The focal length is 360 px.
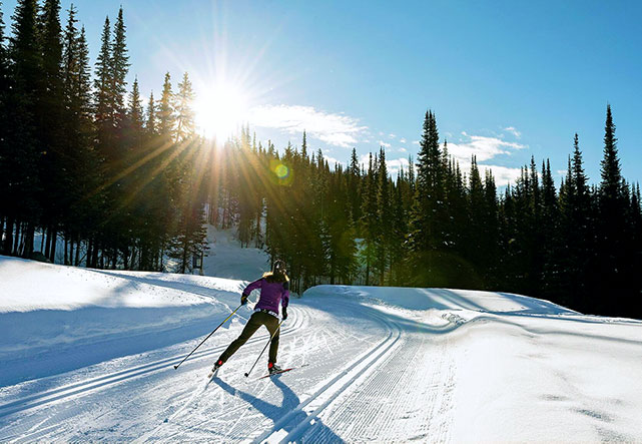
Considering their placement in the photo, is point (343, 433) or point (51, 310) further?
point (51, 310)

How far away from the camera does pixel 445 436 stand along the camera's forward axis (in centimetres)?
435

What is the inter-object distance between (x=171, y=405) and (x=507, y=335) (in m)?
8.86

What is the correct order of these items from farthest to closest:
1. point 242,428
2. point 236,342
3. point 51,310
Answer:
point 51,310, point 236,342, point 242,428

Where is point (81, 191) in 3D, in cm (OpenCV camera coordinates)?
(-1755, -220, 2616)

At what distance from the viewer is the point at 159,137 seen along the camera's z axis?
123 feet

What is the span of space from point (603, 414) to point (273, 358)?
200 inches

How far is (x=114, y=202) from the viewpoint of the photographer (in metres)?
30.2

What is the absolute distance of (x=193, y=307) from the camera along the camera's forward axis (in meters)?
13.9

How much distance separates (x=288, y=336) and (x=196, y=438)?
6.86 m

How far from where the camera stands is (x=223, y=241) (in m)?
73.9

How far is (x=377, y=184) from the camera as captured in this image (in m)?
68.8

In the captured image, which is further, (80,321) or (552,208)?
(552,208)

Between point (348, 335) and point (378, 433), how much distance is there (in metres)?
7.16

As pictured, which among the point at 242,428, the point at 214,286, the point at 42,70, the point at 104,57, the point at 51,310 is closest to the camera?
the point at 242,428

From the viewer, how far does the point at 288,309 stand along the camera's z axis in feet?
60.2

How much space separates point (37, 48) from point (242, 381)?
107 ft

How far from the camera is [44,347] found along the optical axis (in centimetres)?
757

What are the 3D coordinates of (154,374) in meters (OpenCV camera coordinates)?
(-2.98, 2.73, 6.39)

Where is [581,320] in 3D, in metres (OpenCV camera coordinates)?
(10.56, 3.98, 14.47)

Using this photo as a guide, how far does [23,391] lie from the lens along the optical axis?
17.1ft

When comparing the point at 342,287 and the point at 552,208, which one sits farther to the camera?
the point at 552,208

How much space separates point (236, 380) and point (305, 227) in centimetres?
4141
